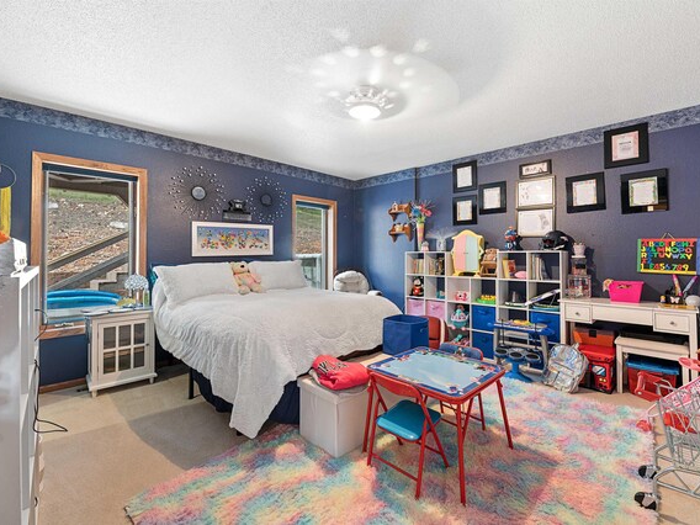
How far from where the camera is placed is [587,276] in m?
3.50

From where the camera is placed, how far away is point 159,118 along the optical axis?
11.0 feet

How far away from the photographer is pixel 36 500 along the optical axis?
1.52m

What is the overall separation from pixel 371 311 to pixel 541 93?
7.42ft

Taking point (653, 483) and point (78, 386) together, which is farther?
point (78, 386)

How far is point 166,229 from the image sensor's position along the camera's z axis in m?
3.90

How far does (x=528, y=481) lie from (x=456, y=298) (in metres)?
2.72

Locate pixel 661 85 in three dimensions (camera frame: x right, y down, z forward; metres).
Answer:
(2.42, -1.37, 2.58)

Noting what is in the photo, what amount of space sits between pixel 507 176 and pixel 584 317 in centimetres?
187

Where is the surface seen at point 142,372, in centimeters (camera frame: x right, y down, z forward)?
(-197, 105, 332)

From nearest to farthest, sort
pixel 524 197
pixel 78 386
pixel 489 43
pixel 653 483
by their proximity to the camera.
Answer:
pixel 653 483
pixel 489 43
pixel 78 386
pixel 524 197

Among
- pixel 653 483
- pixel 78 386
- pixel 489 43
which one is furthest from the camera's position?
pixel 78 386

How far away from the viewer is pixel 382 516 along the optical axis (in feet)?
5.28

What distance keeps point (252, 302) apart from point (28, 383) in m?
1.71

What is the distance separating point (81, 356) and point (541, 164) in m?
5.21

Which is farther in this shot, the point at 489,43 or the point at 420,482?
the point at 489,43

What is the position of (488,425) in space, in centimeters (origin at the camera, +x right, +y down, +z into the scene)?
(100, 117, 242)

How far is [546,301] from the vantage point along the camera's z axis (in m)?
3.78

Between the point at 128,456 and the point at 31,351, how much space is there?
3.73 ft

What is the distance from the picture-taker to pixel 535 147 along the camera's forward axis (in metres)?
3.93

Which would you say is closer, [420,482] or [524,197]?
[420,482]

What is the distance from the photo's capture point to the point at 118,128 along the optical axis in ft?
11.7

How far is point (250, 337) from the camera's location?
2230 mm
